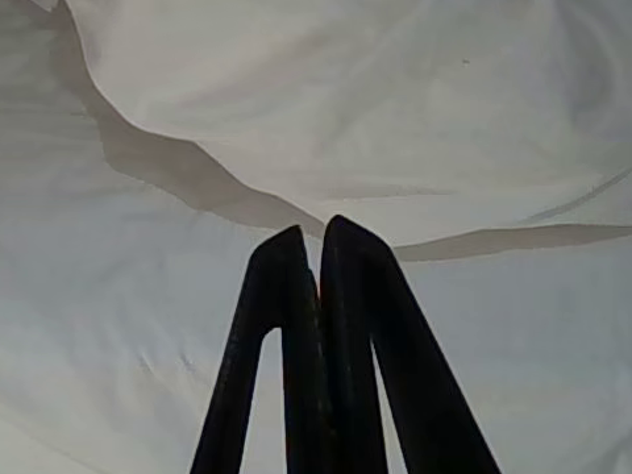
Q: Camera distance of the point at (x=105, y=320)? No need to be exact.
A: 0.45 m
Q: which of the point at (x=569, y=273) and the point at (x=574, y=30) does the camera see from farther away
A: The point at (x=569, y=273)
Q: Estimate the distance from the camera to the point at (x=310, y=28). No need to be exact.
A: 0.36 m
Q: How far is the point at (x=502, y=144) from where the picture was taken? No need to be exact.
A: 0.39 m
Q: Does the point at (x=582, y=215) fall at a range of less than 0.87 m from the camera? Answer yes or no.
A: Yes
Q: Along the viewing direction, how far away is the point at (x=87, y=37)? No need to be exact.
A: 0.39 m
